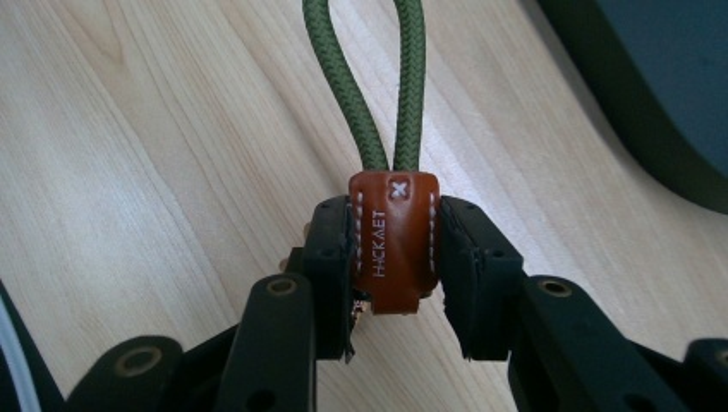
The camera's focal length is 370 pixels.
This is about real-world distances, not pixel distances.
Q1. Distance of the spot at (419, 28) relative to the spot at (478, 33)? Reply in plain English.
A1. approx 0.096 m

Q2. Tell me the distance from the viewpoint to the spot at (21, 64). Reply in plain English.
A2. About 0.178 m from the camera.

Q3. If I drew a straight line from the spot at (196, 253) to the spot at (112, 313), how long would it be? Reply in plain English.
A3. 0.048 m or so.

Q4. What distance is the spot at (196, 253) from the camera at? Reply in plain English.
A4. 0.171 m.

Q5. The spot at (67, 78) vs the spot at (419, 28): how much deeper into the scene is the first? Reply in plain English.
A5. Depth difference is 0.085 m.

